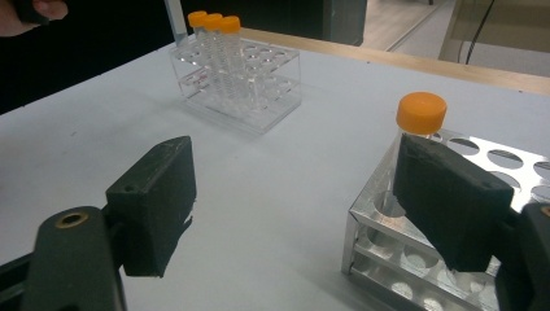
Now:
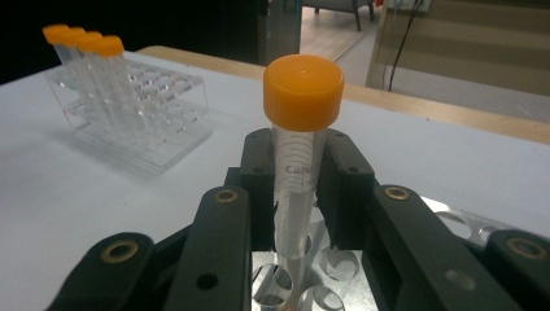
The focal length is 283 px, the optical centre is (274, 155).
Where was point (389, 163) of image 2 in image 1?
[476, 133]
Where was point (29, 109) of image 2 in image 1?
[146, 83]
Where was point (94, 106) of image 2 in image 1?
[206, 78]
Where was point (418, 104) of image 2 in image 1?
[508, 77]
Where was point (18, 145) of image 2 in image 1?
[146, 111]
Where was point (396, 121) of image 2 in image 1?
[483, 93]
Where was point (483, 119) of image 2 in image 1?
out of view
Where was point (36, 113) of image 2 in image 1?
[153, 86]
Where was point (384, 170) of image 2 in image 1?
hidden
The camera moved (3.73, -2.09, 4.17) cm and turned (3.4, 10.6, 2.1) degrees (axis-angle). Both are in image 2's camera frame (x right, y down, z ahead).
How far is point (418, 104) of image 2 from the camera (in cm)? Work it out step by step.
Same point in image 1: (508, 77)
Lens distortion: small
Corrected for the turn = (508, 77) rotated by (-3.4, -10.6, -2.1) degrees = (426, 96)
Shift in x = 426 − 418 = 8 px, too small to triangulate
Depth ≈ 43.9 cm
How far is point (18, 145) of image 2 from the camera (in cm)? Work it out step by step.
Same point in image 1: (146, 111)
Lens distortion: small
Corrected for the turn = (146, 111) rotated by (-3.4, -10.6, -2.1) degrees = (76, 130)
Shift in x = 76 − 18 = 58 px
Pixels from centre = 76 − 274 = -198 px
Depth = (focal length × move right − pixels from centre × move ahead) ÷ shift = (283 × 3.73 − (-198) × 4.17) ÷ 58 = (1055.59 − (-825.66)) ÷ 58 = 1881.25 ÷ 58 = 32.4 cm
